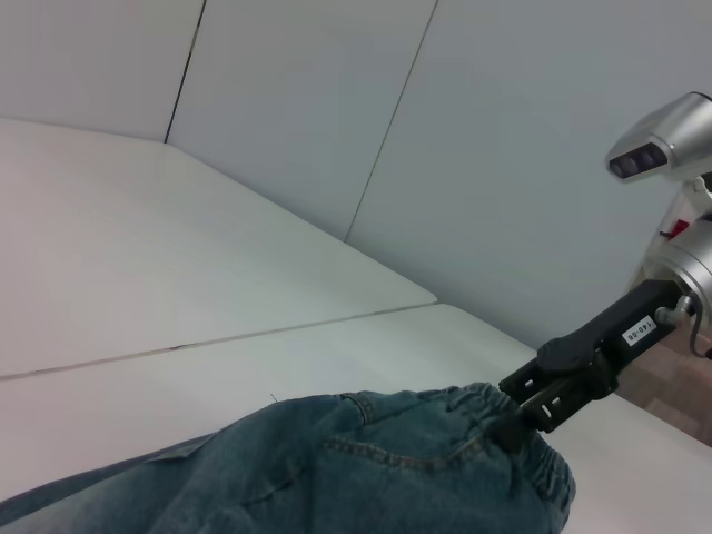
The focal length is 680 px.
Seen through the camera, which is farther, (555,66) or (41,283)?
(555,66)

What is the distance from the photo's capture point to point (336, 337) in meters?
0.63

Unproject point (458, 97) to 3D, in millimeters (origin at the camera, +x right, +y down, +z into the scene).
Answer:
(141, -222, 872)

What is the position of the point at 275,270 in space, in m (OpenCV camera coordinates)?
(-0.080, 0.001, 0.740)

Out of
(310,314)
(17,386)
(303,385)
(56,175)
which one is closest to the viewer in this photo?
(17,386)

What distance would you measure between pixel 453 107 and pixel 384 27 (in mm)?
145

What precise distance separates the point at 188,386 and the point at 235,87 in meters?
0.67

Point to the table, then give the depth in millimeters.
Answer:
[223, 256], 721 millimeters

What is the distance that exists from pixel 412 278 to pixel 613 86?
0.35 metres

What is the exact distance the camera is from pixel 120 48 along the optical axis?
37.57 inches

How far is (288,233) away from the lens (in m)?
0.90

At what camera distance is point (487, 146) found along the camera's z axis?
86.4 cm

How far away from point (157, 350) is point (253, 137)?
0.60 m

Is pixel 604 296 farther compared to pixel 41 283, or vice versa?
pixel 604 296

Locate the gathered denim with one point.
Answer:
[367,467]

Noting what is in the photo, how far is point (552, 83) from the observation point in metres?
0.82

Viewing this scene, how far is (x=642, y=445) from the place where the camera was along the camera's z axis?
25.56 inches

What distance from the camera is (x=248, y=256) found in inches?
29.60

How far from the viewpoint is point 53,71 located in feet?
2.99
